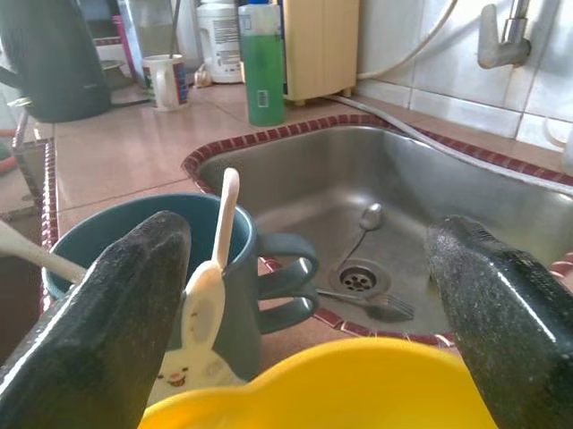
### Work out how far pixel [389, 197] is from the camera's viewpoint.
About 607 mm.

### What is the depth value of pixel [106, 95]?
It's about 709 mm away.

### pixel [522, 150] or pixel [296, 176] nearer to camera
Pixel [522, 150], by the look of it.

